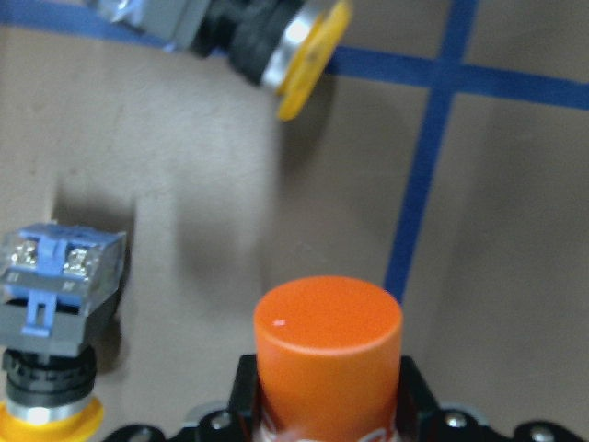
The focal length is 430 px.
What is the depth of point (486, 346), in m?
0.19
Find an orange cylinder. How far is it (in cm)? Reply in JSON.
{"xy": [328, 331], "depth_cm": 12.2}
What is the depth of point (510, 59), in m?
0.16
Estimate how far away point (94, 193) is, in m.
0.16
